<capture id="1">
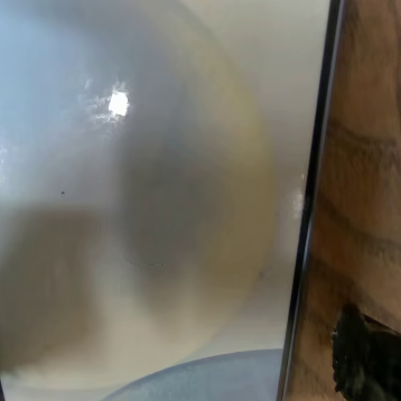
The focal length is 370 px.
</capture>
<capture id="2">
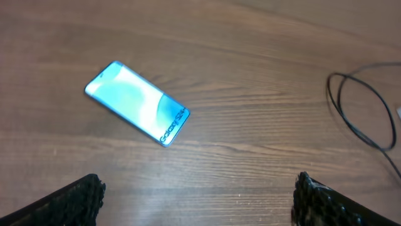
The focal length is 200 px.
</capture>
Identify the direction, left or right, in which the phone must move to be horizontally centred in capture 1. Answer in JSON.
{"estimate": "right"}

